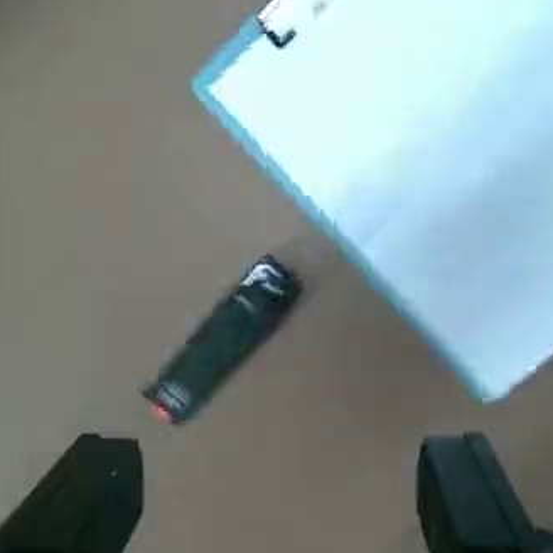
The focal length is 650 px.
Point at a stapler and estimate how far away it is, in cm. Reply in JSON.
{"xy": [221, 341], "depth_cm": 40.4}
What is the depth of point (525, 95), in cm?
42.9
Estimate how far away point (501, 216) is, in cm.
44.3
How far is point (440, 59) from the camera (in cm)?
42.9
